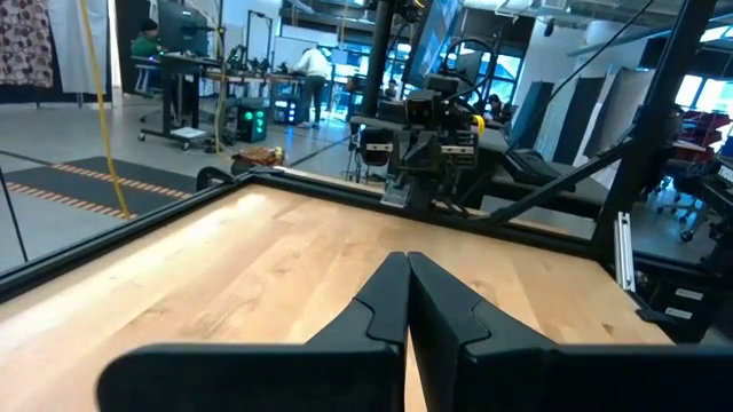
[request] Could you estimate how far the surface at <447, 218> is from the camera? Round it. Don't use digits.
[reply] thirty inches
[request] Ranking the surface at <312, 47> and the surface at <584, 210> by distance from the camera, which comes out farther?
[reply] the surface at <312, 47>
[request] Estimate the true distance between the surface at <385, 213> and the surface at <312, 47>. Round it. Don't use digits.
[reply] one hundred ninety-four inches
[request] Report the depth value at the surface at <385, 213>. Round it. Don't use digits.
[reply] thirty inches
